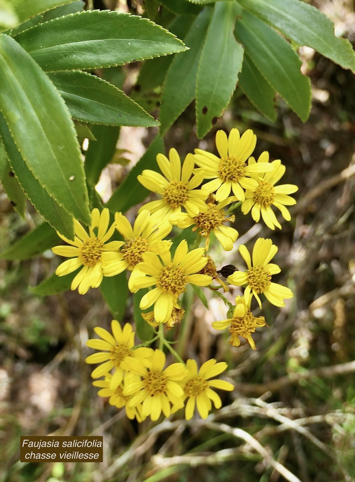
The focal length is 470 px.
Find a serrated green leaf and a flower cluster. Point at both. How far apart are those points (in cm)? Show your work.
Serrated green leaf: pixel (96, 40), depth ≈ 11.2 cm
Flower cluster: pixel (180, 268), depth ≈ 12.0 cm
Offset in the image plane ≈ 5.8 cm
Depth offset = 12.0 − 11.2 = 0.8 cm
Total distance = √(offset in the image plane² + depth offset²) = √(5.8² + 0.8²) = 5.9 cm
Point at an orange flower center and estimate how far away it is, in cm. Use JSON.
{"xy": [91, 251], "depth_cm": 12.6}
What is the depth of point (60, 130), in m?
0.10
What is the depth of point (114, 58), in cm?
11.0
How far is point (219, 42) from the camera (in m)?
0.12
